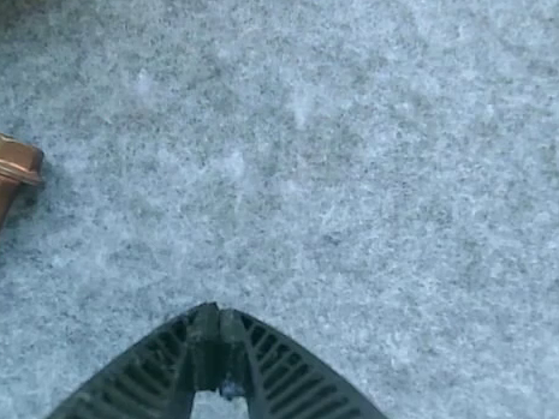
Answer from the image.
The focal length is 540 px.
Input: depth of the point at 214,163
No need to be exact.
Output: ~0.14 metres
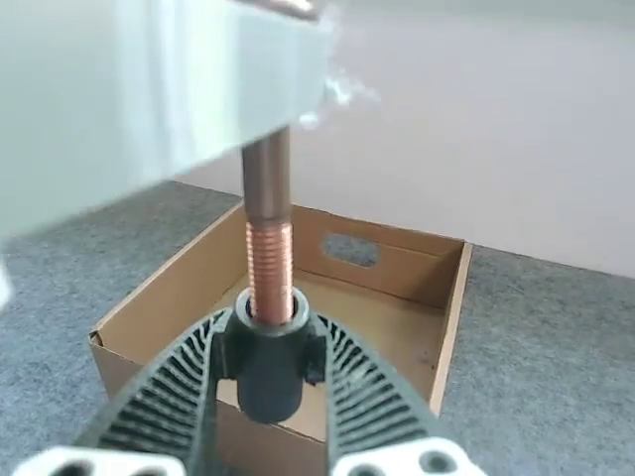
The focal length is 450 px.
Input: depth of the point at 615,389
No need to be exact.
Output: ~0.30 metres
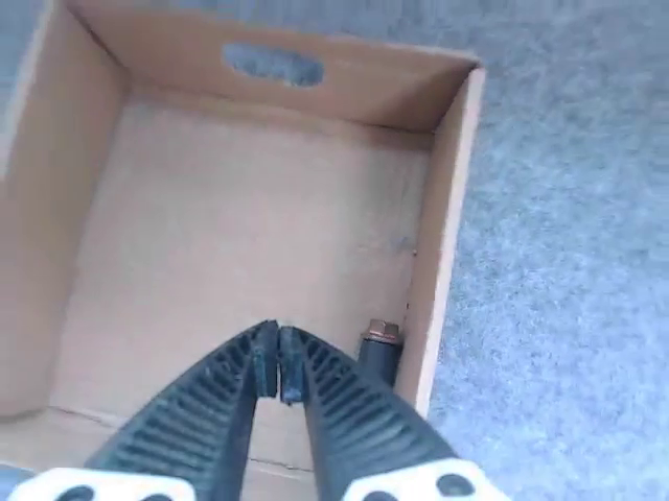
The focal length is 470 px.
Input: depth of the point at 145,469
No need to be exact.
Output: ~0.08 metres
